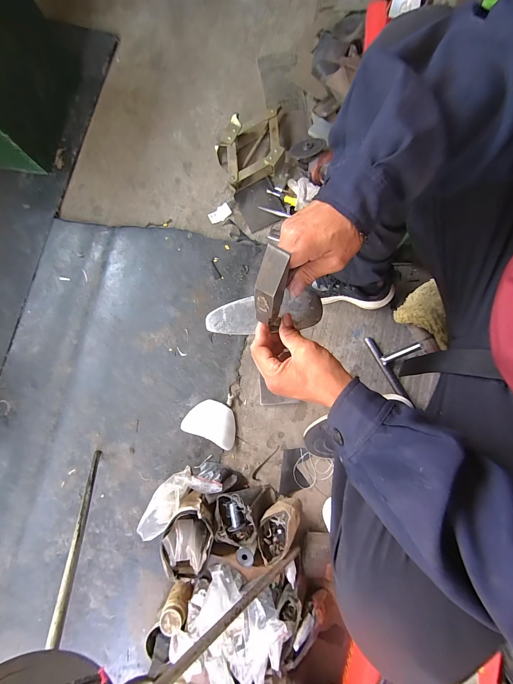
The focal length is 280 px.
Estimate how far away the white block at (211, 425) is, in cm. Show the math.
Edge pixels: (183, 419), (234, 442)
Real size ~ 13.5 cm
Size in the image = sqrt((234 - 183)**2 + (442 - 419)**2) = 56 px
Depth = focal length * real size / size in the image = 280 * 13.5 / 56 = 67.5 cm
